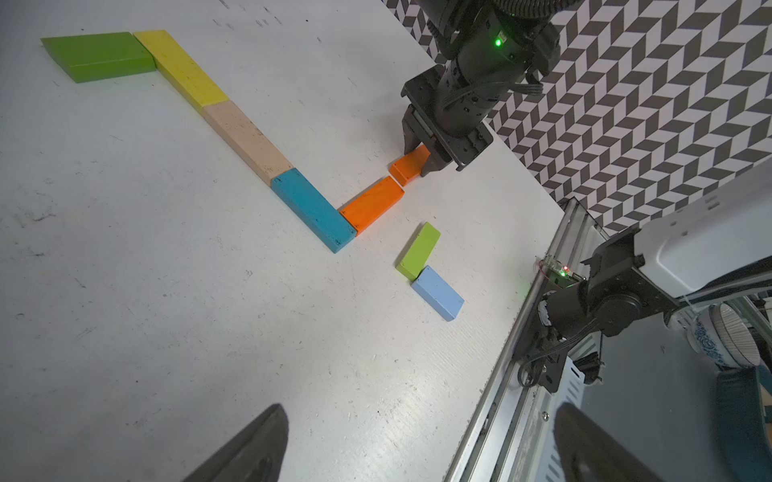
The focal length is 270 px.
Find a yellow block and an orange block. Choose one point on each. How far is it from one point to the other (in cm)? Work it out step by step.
Yellow block: pixel (175, 64), depth ≈ 26.3 cm
Orange block: pixel (382, 196), depth ≈ 32.8 cm
Gap in the image plane ≈ 22.4 cm
Depth gap = 32.8 - 26.3 = 6.5 cm
Straight-line distance = sqrt(gap in the image plane^2 + depth gap^2) = sqrt(22.4^2 + 6.5^2) = 23.3 cm
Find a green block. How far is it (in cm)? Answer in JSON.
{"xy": [103, 56], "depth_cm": 23.4}
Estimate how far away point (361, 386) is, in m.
0.24
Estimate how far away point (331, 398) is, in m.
0.23
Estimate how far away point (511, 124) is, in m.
0.57
